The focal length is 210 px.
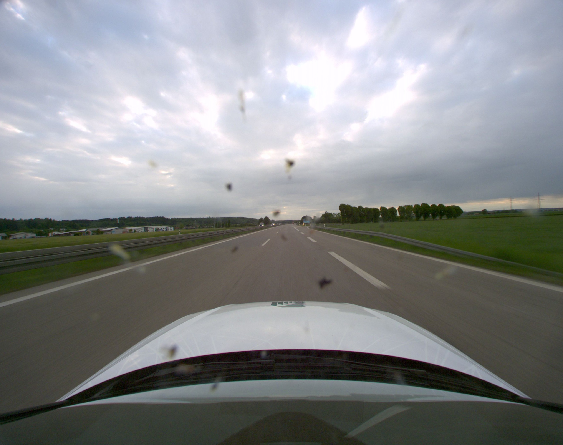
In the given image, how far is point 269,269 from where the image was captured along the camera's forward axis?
710 cm

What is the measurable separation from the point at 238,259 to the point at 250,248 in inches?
161

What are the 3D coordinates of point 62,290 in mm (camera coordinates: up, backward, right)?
(-1663, -5122, -5430)

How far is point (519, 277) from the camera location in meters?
5.48

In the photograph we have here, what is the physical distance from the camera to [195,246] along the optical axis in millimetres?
14941

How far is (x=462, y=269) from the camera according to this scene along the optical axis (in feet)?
21.1

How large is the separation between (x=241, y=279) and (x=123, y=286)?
2.95 meters

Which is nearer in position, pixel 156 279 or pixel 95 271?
pixel 156 279

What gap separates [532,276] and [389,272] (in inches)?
137

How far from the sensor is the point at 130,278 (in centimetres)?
614

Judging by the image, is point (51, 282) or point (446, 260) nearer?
point (51, 282)

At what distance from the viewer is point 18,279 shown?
5.61m

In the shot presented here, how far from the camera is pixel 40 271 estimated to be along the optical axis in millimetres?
6661

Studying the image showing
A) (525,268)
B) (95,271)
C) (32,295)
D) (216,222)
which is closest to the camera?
(32,295)

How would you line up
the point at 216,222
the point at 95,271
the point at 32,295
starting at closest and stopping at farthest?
1. the point at 32,295
2. the point at 95,271
3. the point at 216,222

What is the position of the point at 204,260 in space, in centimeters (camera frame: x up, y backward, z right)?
(-167, -905, -348)

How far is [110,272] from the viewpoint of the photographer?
7.11 metres

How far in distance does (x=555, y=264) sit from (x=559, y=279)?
633 millimetres

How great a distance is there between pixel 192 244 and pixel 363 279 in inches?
534

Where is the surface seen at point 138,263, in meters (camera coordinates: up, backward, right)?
(-1.72, -8.77, -6.14)

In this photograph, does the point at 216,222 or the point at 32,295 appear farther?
the point at 216,222

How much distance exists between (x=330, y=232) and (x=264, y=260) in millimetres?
23034

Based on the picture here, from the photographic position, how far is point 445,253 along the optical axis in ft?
28.7
